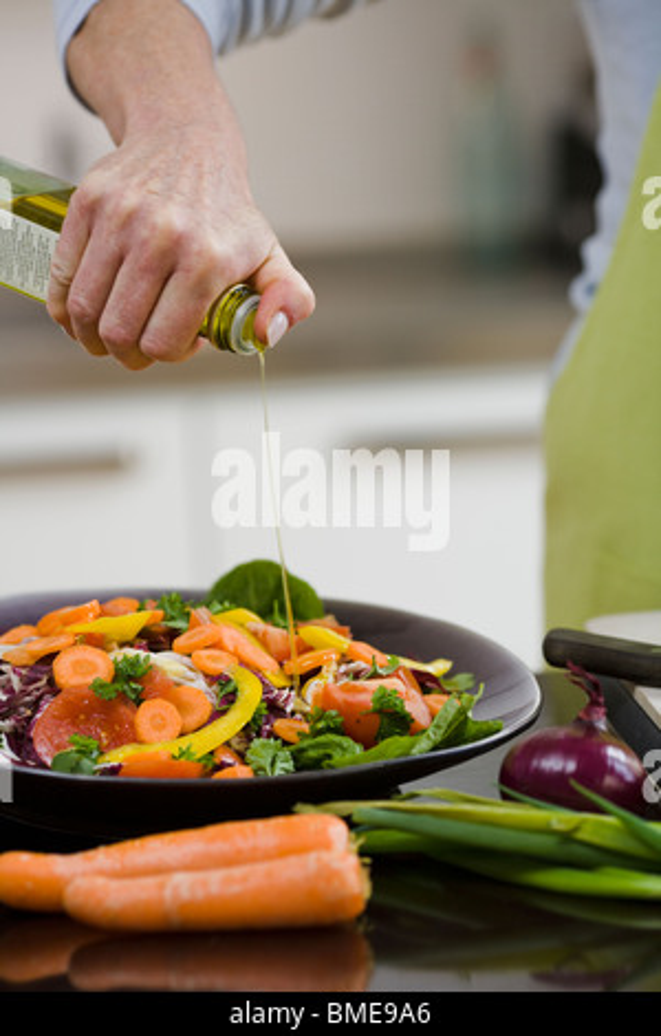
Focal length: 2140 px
The distance from the camera to the whole carrot at pixel (228, 896) is 93.7 cm.
Seen from the camera, the red onion at pixel (576, 759) lies at a depth of 103.4 cm.
Along the camera's viewing axis, the tomato slice at pixel (82, 721) is 108.6 cm out.
Between the surface at (637, 281) and the surface at (485, 858), the lens is nearest to the surface at (485, 858).
